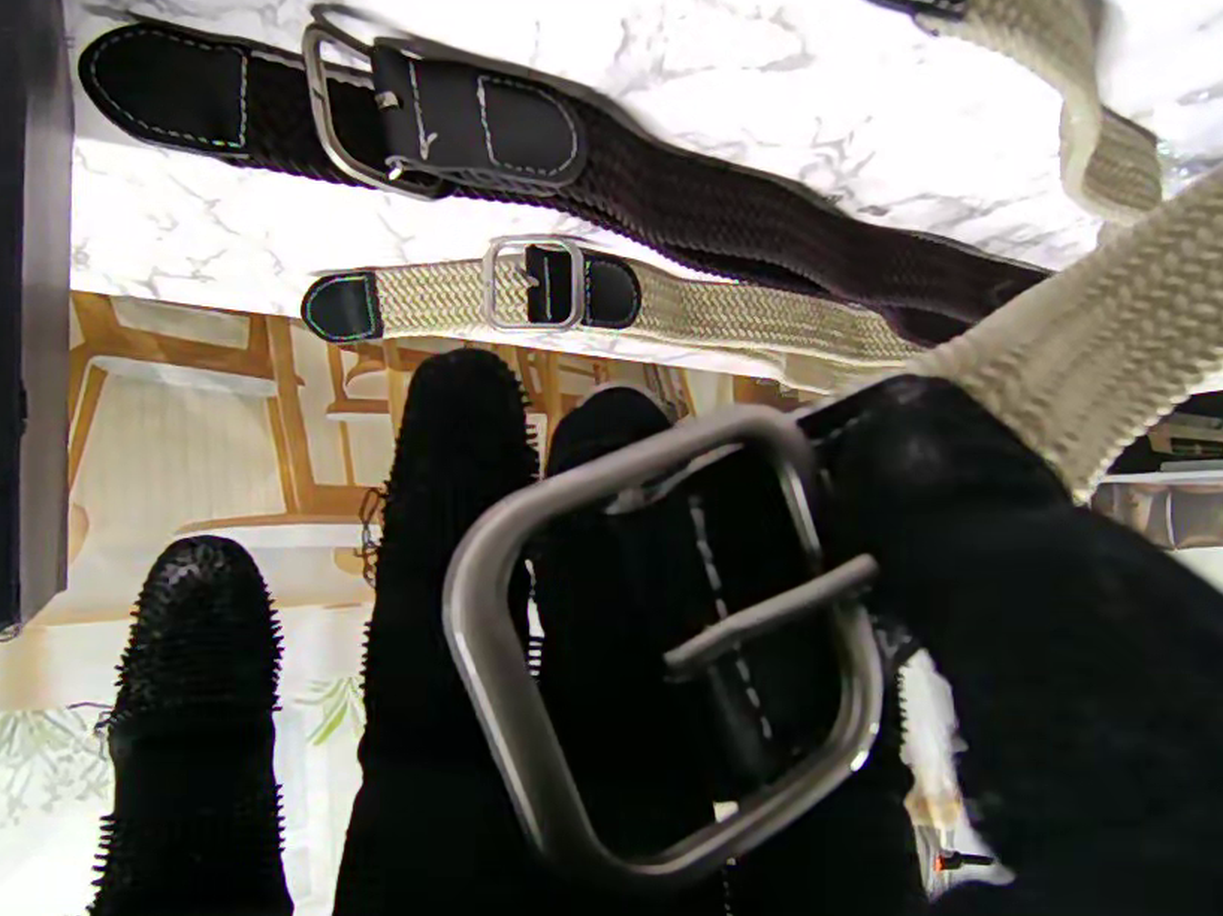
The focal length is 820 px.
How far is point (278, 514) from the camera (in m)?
0.619
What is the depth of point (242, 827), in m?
0.105
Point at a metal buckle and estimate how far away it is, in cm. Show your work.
Position in the image: (568, 245)
Edge pixels: (483, 283), (586, 283)
Size in the image = 586 − 483 = 103 px
True size ≈ 4.6 cm
Depth = focal length × true size ÷ size in the image = 820 × 4.6 ÷ 103 = 36.6 cm
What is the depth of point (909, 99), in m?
0.246
